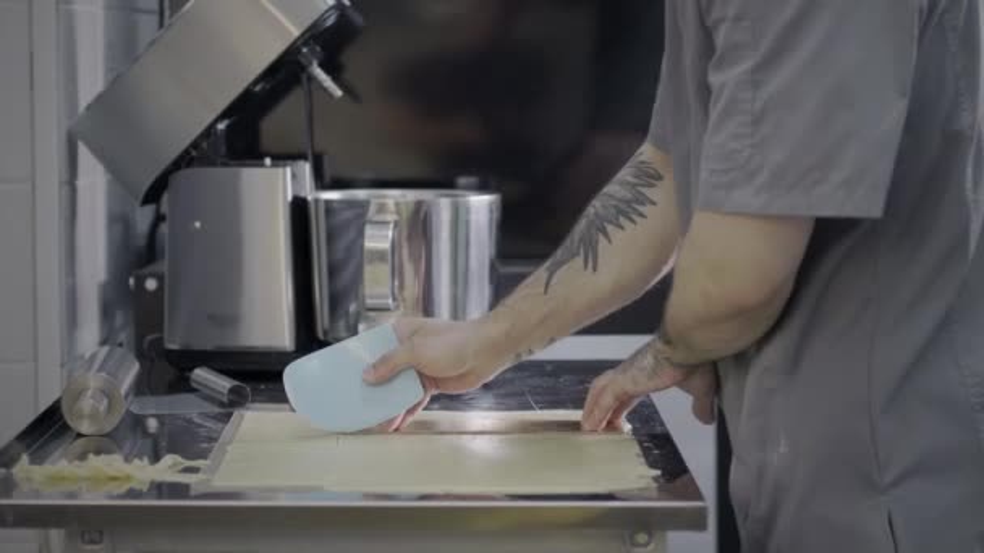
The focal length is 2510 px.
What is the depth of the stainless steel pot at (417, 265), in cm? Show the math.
Edge pixels: (312, 262), (495, 262)
Real size ≈ 24.1 cm
Size in the image = 495 - 312 = 183 px
Depth = focal length · real size / size in the image = 2510 · 24.1 / 183 = 330.6 cm
